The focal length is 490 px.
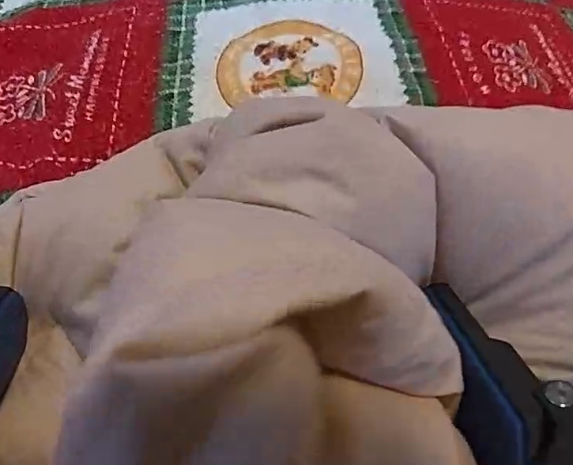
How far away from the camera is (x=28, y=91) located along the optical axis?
0.502 feet

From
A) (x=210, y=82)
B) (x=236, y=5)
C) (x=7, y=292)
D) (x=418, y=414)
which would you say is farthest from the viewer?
(x=236, y=5)

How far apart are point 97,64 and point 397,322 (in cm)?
14.2

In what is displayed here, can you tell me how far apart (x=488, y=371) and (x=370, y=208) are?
3.8 centimetres

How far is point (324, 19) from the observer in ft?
0.578

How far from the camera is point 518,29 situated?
18.8cm

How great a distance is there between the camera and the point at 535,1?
0.668ft

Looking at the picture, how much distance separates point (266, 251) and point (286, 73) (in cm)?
10.5

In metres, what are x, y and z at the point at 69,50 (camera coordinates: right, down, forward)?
(-0.081, -0.068, 0.162)

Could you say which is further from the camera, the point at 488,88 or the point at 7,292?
the point at 488,88

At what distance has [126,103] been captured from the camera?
5.96 inches

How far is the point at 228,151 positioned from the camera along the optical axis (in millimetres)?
94

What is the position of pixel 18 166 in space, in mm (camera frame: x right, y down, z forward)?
(-85, -19, 138)

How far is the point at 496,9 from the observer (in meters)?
0.193

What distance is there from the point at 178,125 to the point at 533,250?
10.9 cm

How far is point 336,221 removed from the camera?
8.6 centimetres

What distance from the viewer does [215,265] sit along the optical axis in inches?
2.74

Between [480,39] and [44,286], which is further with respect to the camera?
[480,39]

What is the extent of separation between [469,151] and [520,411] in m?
0.060

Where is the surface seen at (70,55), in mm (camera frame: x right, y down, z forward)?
(-80, -65, 161)

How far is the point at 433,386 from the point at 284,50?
0.130 m

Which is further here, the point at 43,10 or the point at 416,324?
the point at 43,10

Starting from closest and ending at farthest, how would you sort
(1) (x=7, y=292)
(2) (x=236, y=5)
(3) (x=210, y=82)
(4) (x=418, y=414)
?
(4) (x=418, y=414)
(1) (x=7, y=292)
(3) (x=210, y=82)
(2) (x=236, y=5)
